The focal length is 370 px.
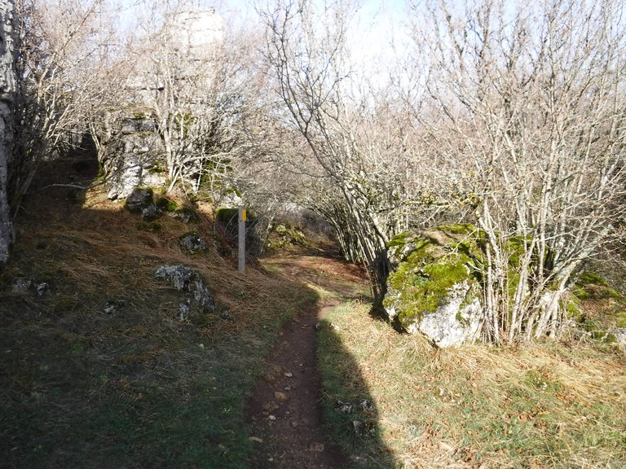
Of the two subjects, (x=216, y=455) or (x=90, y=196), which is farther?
(x=90, y=196)

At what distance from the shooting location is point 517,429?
375cm

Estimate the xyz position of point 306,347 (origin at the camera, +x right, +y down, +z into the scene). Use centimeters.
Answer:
(-11, 187, 604)

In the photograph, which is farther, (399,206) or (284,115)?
(284,115)

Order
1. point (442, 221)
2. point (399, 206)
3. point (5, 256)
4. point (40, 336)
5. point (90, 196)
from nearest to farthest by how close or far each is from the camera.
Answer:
point (40, 336), point (5, 256), point (399, 206), point (90, 196), point (442, 221)

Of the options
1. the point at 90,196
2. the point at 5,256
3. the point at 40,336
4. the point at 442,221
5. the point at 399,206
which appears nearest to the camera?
the point at 40,336

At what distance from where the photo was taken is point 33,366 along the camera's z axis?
3.89m

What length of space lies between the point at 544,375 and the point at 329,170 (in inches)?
176

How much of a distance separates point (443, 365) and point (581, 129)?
3609 mm

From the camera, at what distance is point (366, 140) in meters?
8.80

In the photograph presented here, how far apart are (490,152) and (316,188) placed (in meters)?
9.07

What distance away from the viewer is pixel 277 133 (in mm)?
12406

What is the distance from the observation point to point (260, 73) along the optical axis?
38.5 feet

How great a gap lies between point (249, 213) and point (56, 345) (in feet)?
25.0

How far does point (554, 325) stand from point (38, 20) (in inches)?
384

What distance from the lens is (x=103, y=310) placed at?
5.09 metres

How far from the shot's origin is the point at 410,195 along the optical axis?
7082mm

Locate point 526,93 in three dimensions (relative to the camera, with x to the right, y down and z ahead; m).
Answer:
(2.92, -1.94, 5.00)

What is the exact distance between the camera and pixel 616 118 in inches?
187

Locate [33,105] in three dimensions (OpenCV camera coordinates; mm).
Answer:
(-4807, -2218, 6270)

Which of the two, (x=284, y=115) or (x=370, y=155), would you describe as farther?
(x=284, y=115)

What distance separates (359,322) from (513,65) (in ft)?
14.8

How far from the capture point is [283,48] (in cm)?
601
